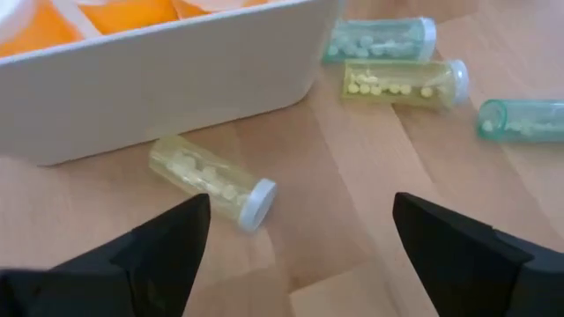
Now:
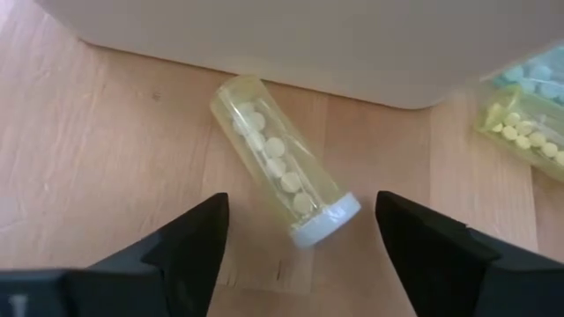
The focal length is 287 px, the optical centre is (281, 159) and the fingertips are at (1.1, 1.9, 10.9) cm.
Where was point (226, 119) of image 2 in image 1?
[167, 171]
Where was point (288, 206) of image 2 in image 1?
[231, 208]
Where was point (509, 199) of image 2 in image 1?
[387, 133]
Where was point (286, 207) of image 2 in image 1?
[232, 209]
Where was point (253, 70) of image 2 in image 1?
[169, 130]
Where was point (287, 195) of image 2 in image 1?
[229, 201]
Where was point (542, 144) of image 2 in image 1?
[388, 87]
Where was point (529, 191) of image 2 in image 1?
[398, 123]
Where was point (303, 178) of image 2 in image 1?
[234, 185]
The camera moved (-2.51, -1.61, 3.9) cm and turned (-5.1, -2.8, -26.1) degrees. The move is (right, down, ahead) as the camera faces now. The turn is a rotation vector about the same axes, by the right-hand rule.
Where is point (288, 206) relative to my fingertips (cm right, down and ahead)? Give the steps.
In image 1: (231, 208)
Lens distortion: small
Without the rotation = (231, 208) rotated by (5.1, 2.8, 26.1) degrees = (235, 159)
Shift in x = 235 - 288 = -53 px
Pixels from centre = 235 - 281 = -46 px
Depth = (focal length · move right - pixels from centre · move ahead) / shift = (287 · (-2.51) - (-46) · 3.9) / (-53) = (-720.37 - (-179.4)) / (-53) = -540.97 / (-53) = 10.2 cm
Right of the camera = (x - centre x) · depth / focal length = (288 - 281) · 10.2 / 287 = 0.2 cm
Down from the camera = (y - centre y) · depth / focal length = (206 - 159) · 10.2 / 287 = 1.7 cm
Offset = (right, down, depth) - fingertips = (0.2, 1.7, 10.2) - (1.1, 1.9, 10.9) = (-0.9, -0.2, -0.7) cm
Would the fingertips close on that exact spot? yes
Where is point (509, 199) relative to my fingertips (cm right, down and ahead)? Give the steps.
In image 1: (387, 133)
Lens distortion: small
Without the rotation = (387, 133) rotated by (5.1, 2.8, 26.1) degrees = (410, 161)
Shift in x = 410 - 509 = -99 px
Pixels from centre = 410 - 281 = 129 px
Depth = (focal length · move right - pixels from centre · move ahead) / shift = (287 · (-2.51) - 129 · 3.9) / (-99) = (-720.37 - 503.1) / (-99) = -1223.47 / (-99) = 12.4 cm
Right of the camera ≈ 10.0 cm
Down from the camera ≈ 1.8 cm
Offset = (right, down, depth) - fingertips = (10.0, 1.8, 12.4) - (1.1, 1.9, 10.9) = (8.9, -0.1, 1.5) cm
Would the fingertips close on that exact spot? no
